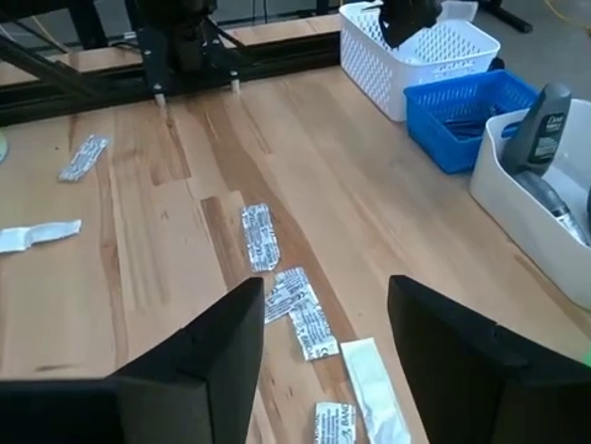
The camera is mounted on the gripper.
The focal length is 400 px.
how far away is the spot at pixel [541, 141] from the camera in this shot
38.9 centimetres

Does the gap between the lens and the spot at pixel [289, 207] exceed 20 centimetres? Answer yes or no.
yes

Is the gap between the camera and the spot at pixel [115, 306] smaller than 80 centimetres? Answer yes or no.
yes

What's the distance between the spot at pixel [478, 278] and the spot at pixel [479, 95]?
27.0 centimetres

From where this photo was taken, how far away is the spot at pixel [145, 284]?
35.8 centimetres

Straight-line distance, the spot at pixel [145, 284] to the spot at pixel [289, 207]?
16.1 centimetres

